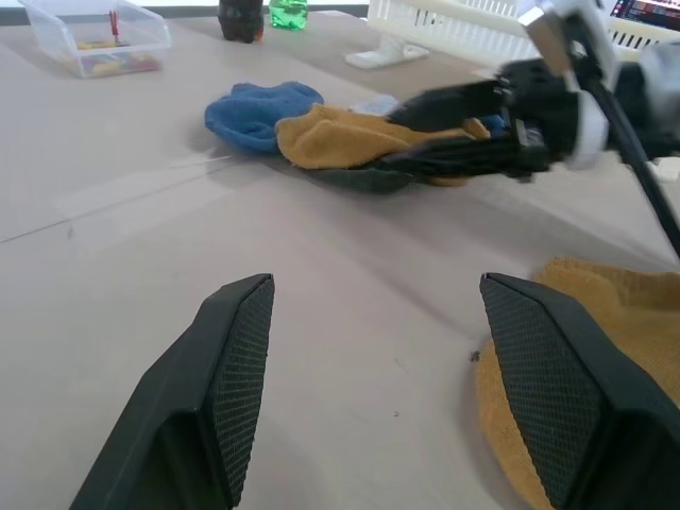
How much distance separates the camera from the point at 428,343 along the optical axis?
0.195 meters

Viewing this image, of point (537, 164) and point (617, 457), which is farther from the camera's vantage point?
point (537, 164)

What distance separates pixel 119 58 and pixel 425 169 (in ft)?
1.102

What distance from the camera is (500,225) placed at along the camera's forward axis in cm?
28.8

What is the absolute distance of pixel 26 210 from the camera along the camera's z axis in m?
0.233

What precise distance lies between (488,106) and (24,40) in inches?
19.90

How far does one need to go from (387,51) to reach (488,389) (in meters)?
0.523

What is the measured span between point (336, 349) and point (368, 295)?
0.130 feet

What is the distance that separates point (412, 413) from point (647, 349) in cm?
12.5

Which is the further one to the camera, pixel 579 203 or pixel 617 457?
pixel 579 203

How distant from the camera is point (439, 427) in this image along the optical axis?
0.162m

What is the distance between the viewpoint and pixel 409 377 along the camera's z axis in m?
0.179

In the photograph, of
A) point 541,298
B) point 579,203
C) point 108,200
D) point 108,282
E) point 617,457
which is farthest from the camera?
point 579,203

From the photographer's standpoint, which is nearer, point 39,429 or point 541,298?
point 541,298

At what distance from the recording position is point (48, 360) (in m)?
0.162

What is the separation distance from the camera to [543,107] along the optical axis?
0.225 meters

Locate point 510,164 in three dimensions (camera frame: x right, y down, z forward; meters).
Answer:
(0.101, -0.056, 0.248)

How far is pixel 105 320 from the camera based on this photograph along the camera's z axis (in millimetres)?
181

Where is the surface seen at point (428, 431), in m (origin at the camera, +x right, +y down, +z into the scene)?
(0.033, 0.067, 0.160)

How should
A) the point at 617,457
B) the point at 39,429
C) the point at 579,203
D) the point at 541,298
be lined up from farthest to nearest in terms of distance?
the point at 579,203 → the point at 39,429 → the point at 541,298 → the point at 617,457

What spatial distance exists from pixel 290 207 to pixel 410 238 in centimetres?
7.9

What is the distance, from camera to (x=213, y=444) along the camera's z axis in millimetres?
62

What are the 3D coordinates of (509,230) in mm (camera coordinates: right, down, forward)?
(114, -19, 284)
